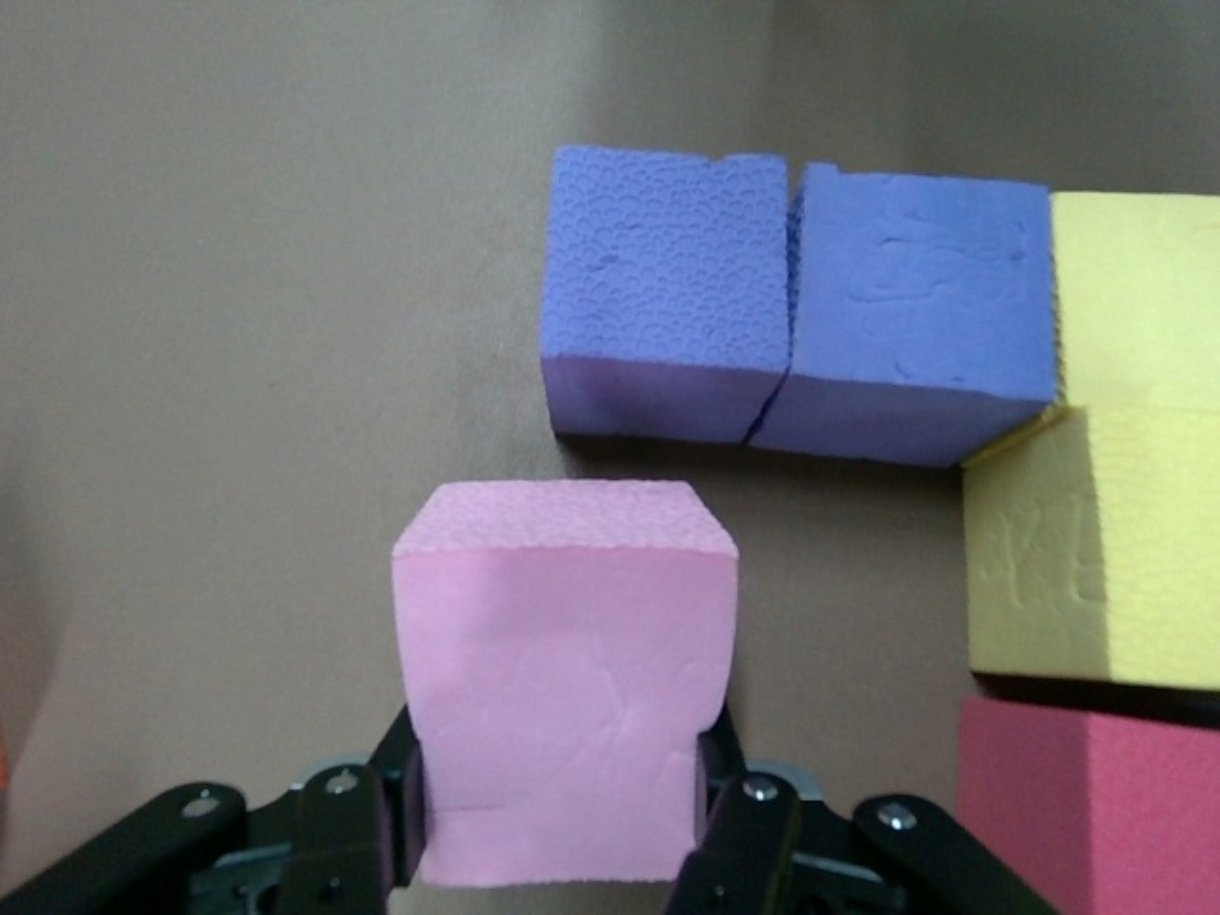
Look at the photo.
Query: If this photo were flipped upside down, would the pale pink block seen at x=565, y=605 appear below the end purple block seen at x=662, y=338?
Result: no
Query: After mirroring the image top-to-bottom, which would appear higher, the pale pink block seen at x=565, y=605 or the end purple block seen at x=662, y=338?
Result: the pale pink block
